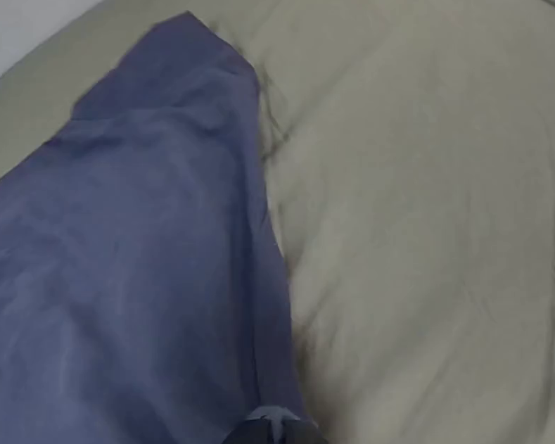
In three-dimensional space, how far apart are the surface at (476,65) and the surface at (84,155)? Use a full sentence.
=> Measured in 3D, the distance from the surface at (476,65) to the surface at (84,155) is 0.348 meters.
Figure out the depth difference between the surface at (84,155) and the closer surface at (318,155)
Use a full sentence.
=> Behind the surface at (318,155), at a greater camera distance, sits the surface at (84,155), by 0.092 meters.
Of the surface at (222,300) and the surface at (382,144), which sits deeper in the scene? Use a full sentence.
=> Comparing how far the surface at (222,300) and the surface at (382,144) are from the camera, the farther is the surface at (382,144).
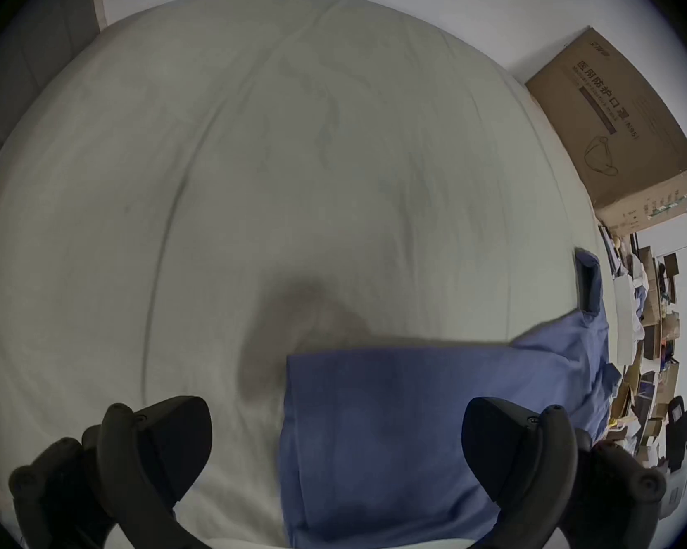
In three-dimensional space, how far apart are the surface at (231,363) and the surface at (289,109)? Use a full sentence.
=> Measured in 3D, the distance from the surface at (231,363) to the surface at (289,109) is 0.189 meters.
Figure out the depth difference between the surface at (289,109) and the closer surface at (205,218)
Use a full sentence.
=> Behind the surface at (205,218), at a greater camera distance, sits the surface at (289,109), by 0.035 meters.
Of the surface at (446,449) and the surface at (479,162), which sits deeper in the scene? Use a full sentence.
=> Comparing how far the surface at (446,449) and the surface at (479,162) are from the camera, the farther is the surface at (479,162).
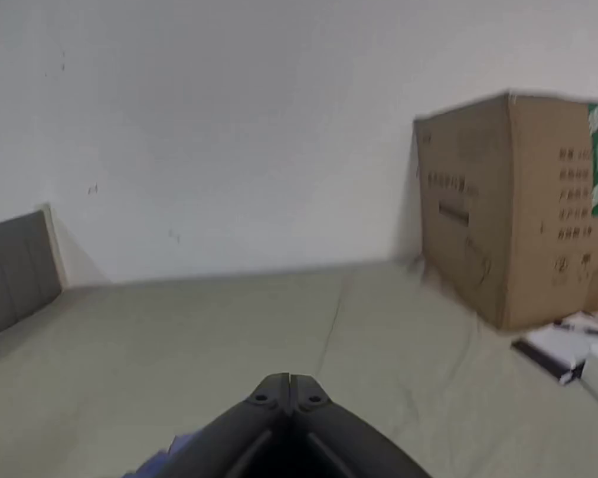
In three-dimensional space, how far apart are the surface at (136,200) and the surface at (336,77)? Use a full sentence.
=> Measured in 3D, the distance from the surface at (136,200) to the surface at (336,77) is 0.872 meters.
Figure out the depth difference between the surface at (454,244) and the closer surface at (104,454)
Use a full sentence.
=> Behind the surface at (104,454), at a greater camera distance, sits the surface at (454,244), by 0.504 meters.
